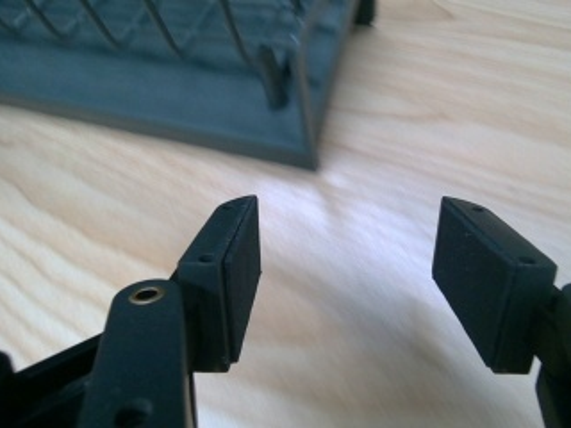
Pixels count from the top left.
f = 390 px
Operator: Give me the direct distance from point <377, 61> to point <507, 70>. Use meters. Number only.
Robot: 0.06
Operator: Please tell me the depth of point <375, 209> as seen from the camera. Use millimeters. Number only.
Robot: 144
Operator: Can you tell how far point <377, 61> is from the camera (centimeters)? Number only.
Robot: 18
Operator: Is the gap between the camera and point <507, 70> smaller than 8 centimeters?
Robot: no
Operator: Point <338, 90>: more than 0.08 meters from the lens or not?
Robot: yes
